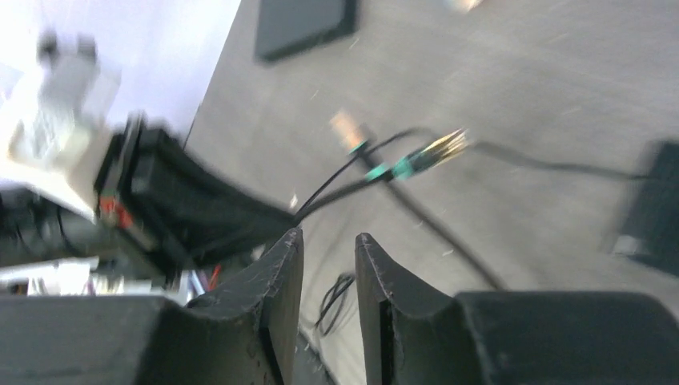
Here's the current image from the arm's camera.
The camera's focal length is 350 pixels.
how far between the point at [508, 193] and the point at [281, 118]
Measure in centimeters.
I'd say 29 cm.

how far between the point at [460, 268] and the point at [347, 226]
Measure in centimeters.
I'd say 12 cm.

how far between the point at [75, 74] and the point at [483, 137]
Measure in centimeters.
I'd say 26 cm.

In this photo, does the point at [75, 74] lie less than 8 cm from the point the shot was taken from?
no

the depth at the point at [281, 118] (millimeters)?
It's roughly 446 mm from the lens.

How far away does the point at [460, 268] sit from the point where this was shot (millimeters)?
That's 268 mm.

